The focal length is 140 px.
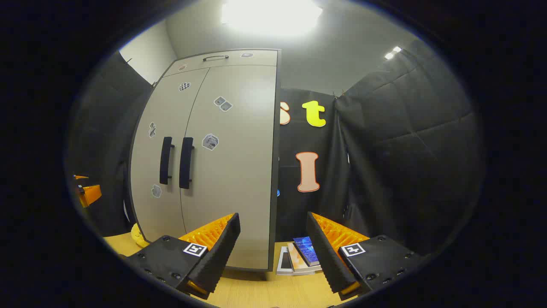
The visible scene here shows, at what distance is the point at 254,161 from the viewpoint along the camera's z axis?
0.316 meters

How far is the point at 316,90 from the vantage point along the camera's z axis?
117.1cm

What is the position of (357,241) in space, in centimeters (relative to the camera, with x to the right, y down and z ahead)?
(6.3, 7.2, 7.0)

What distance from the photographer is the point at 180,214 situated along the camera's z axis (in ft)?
0.925

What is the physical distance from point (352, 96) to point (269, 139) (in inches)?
37.48

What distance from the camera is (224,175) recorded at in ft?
1.008

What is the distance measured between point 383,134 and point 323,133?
1.695ft

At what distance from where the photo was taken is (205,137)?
31.5 cm

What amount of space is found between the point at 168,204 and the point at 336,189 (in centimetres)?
100.7

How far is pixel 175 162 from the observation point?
0.300m

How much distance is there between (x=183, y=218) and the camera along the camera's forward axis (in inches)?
11.06

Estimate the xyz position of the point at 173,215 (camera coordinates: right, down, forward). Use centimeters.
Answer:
(-28.7, 18.7, 27.8)

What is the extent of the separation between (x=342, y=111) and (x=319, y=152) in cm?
45.7

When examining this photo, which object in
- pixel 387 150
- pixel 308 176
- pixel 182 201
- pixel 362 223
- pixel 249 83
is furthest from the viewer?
pixel 308 176

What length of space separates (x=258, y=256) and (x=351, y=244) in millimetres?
362

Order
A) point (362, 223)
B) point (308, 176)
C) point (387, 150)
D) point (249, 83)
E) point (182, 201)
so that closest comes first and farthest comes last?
point (182, 201) < point (249, 83) < point (387, 150) < point (362, 223) < point (308, 176)

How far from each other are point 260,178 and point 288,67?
1264 mm

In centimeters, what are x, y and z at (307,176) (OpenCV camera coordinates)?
(24.2, 15.8, 97.5)

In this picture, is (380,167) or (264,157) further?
(380,167)

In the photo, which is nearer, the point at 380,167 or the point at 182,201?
the point at 182,201

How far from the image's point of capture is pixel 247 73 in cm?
34.8

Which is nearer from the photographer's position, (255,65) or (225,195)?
(225,195)

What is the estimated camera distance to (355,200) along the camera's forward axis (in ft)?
2.573
